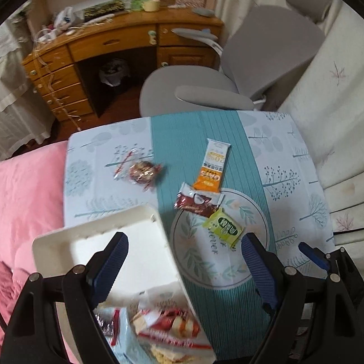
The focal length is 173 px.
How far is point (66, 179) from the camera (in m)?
0.328
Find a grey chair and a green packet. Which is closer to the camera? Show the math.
Grey chair: pixel (240, 73), depth ≈ 55.3 cm
Green packet: pixel (224, 228), depth ≈ 30.7 cm
Depths: 30.7 < 55.3
Answer: green packet
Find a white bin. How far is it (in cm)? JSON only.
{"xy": [106, 227], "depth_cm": 27.7}
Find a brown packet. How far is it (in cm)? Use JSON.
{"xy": [198, 203], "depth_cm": 32.1}
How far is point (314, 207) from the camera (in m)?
0.354
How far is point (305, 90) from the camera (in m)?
0.339
